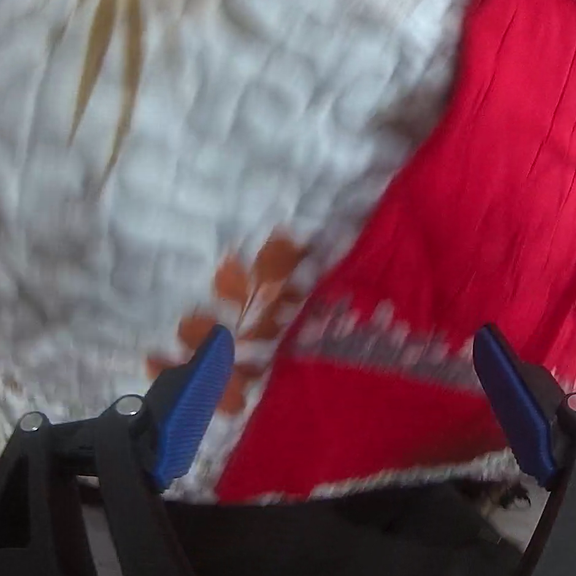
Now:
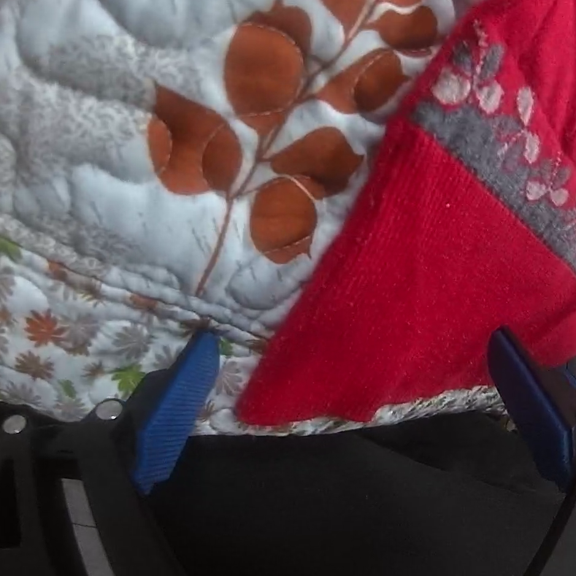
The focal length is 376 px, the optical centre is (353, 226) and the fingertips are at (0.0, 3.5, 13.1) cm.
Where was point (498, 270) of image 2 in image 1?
[392, 404]
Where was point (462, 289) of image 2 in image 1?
[363, 418]
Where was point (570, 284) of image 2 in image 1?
[470, 400]
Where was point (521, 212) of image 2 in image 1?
[400, 373]
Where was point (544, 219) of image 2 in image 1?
[427, 370]
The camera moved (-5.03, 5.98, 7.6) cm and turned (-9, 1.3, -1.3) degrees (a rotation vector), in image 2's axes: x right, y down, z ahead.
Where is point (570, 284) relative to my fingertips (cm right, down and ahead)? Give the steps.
In image 1: (470, 400)
Lens distortion: too large to triangulate
Depth ≈ 21.2 cm
Right of the camera ≈ 14.1 cm
Down from the camera ≈ 3.8 cm
Offset = (right, down, depth) - fingertips = (14.1, 3.8, 21.2) - (0.0, 3.5, 13.1) = (14.1, 0.3, 8.1) cm
Between the fingers? no
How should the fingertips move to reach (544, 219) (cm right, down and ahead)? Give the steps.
In image 1: (427, 370)
Lens distortion: too large to triangulate
Depth ≈ 16.1 cm
Right of the camera ≈ 9.0 cm
Down from the camera ≈ -0.3 cm
Offset = (right, down, depth) - fingertips = (9.0, -0.3, 16.1) - (0.0, 3.5, 13.1) = (9.0, -3.8, 3.0) cm
Between the fingers? no
